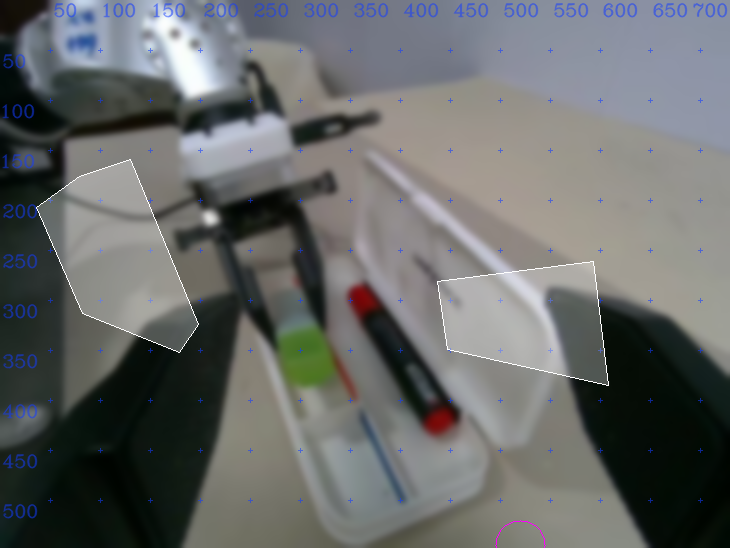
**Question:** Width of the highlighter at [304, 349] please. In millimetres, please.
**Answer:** 28 millimeters.

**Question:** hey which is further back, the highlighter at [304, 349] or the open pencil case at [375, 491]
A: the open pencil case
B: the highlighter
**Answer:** B

